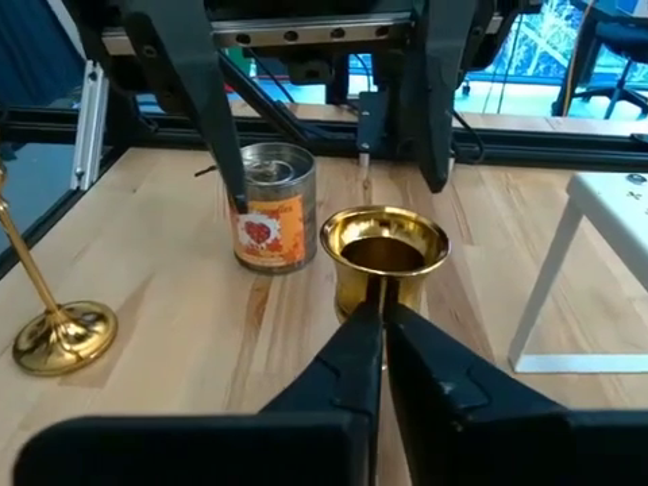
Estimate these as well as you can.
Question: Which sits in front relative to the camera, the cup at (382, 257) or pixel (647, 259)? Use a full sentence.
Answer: For the cup at (382, 257) versus pixel (647, 259), closer to the camera is the cup at (382, 257).

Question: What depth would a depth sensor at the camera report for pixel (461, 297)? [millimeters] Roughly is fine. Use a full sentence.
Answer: The estimated depth of pixel (461, 297) from the camera is 365 mm.

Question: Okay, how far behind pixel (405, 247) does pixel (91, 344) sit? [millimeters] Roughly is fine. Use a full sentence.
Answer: The difference in camera distance, pixel (91, 344) minus pixel (405, 247), is 200 mm.

